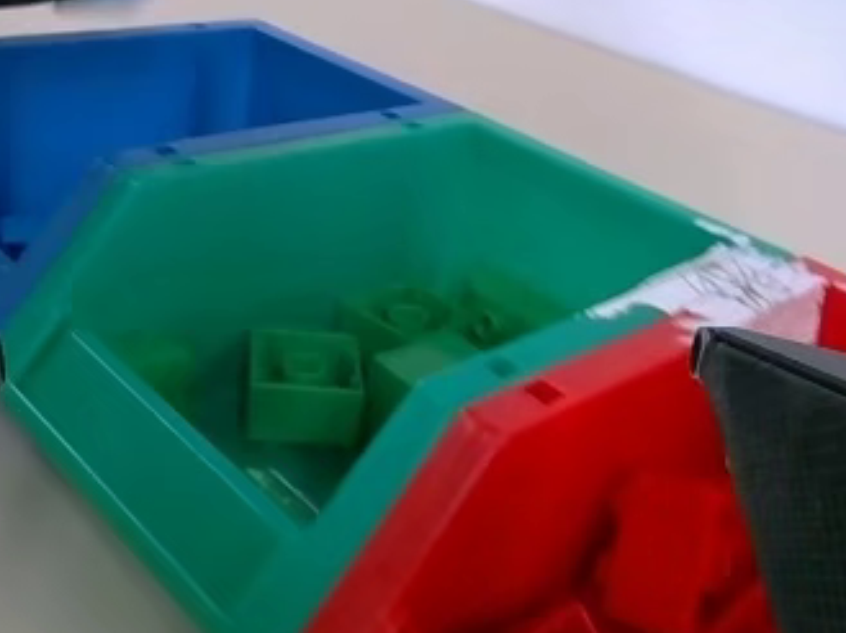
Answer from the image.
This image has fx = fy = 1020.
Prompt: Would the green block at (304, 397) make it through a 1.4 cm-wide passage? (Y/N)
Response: N

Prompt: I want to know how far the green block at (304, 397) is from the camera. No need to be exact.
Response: Looks like 28 cm.

